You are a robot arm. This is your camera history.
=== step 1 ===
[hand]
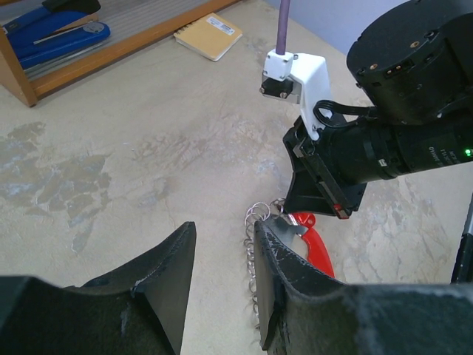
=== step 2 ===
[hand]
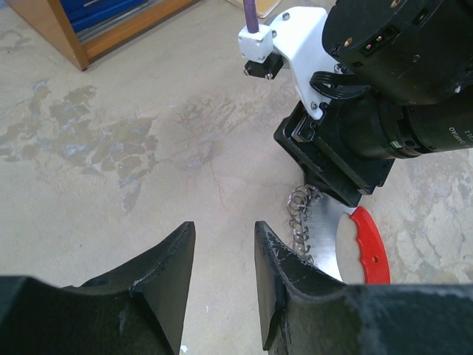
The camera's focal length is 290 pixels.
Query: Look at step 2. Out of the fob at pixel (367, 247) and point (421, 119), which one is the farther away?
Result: The fob at pixel (367, 247) lies farther out.
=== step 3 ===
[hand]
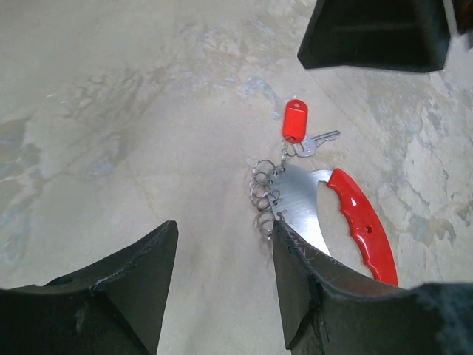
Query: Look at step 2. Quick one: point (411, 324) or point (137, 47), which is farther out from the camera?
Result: That would be point (137, 47).
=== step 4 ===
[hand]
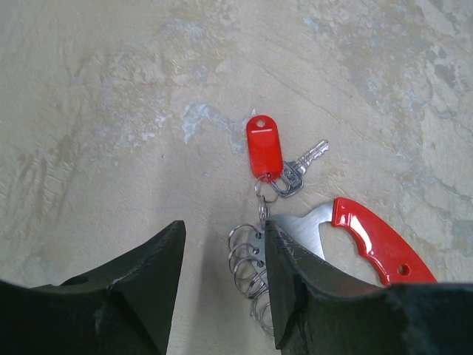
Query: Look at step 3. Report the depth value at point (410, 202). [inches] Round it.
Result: The depth is 11 inches.
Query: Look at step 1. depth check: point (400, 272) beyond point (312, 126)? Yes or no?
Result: Yes.
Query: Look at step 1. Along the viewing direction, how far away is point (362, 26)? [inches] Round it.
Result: Roughly 22 inches.
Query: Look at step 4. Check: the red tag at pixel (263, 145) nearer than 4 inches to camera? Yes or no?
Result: No.
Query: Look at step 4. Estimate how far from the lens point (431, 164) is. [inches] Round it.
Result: 8 inches.
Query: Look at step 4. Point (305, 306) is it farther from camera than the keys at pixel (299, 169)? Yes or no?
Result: No.
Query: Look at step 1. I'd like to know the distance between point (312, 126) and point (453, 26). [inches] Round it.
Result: Straight line: 5 inches.
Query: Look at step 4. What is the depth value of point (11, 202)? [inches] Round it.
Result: About 7 inches from the camera.
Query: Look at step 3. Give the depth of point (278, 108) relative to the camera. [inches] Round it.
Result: I'd say 11 inches.
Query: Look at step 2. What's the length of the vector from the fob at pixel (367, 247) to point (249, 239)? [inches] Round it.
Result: Close to 5 inches.
